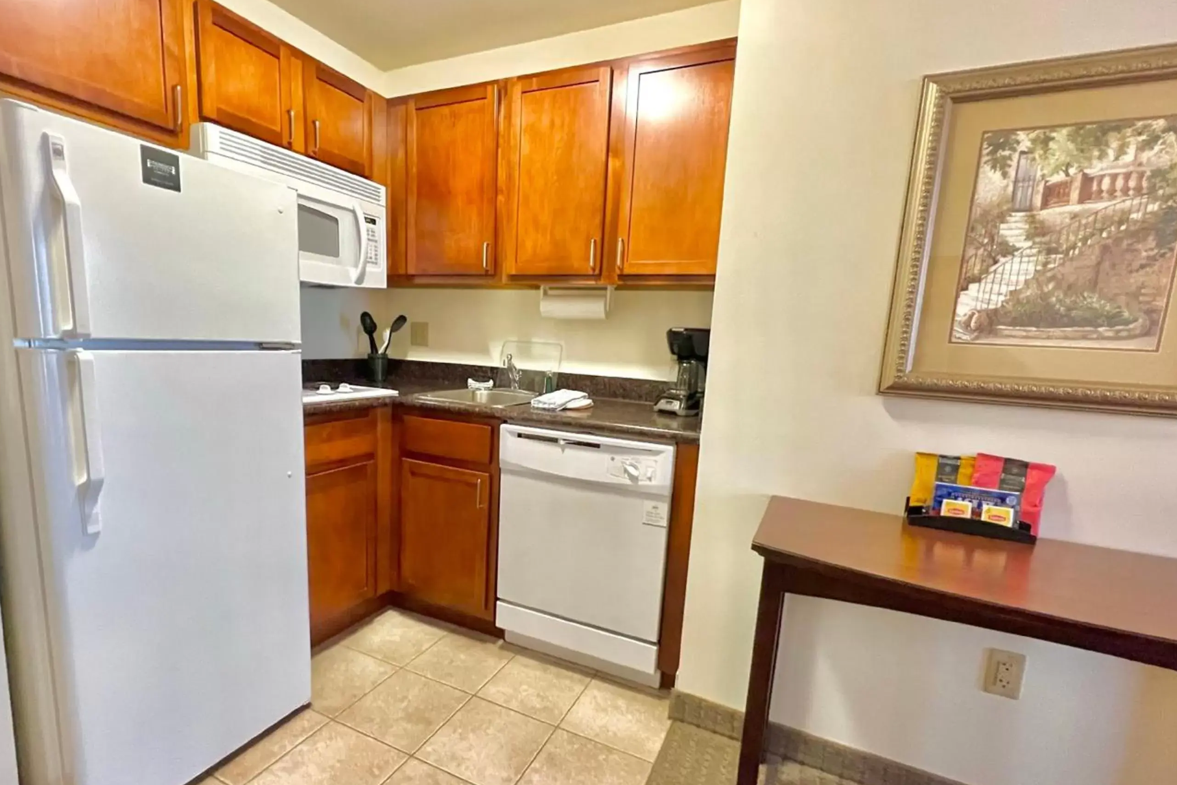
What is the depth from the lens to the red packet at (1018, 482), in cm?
121.0
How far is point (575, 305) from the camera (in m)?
2.303
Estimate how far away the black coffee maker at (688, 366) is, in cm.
197.6
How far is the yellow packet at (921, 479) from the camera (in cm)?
129.4
